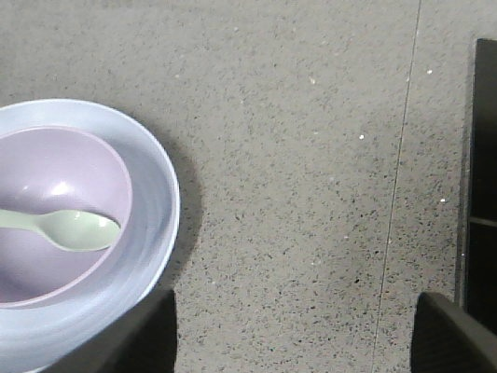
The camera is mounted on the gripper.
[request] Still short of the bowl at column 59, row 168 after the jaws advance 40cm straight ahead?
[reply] No.
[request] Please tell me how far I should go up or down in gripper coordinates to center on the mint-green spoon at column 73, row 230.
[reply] Down by 6.8cm.
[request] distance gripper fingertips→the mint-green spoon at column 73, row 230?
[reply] Around 28.1cm.
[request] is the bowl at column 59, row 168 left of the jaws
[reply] Yes.
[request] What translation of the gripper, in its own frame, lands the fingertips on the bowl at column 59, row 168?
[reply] Left by 18.8cm, down by 3.1cm and forward by 25.5cm.
